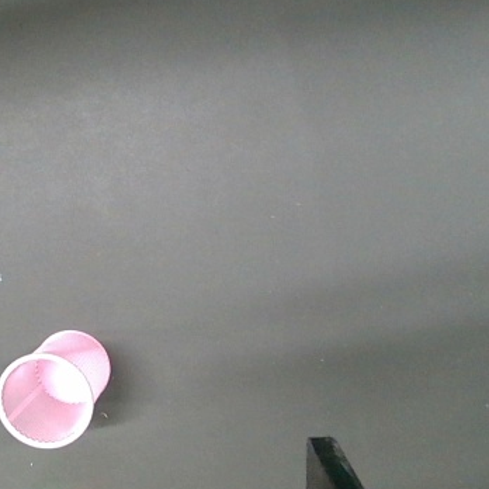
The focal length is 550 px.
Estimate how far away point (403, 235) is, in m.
0.542
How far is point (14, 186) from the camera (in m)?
0.567
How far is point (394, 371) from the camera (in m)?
0.562
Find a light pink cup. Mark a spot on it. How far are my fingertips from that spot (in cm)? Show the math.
Where the fingertips would meet: at (150, 474), depth ≈ 16.4 cm
Light pink cup: at (47, 392), depth ≈ 58.9 cm
Forward = object depth − fingertip depth = 58.9 − 16.4 = 42.5 cm
Right of the fingertips ≈ -13.8 cm
Down from the fingertips ≈ 7.2 cm
Distance = √(forward² + right² + down²) = √(42.5² + (-13.8)² + 7.2²) = 45.3 cm
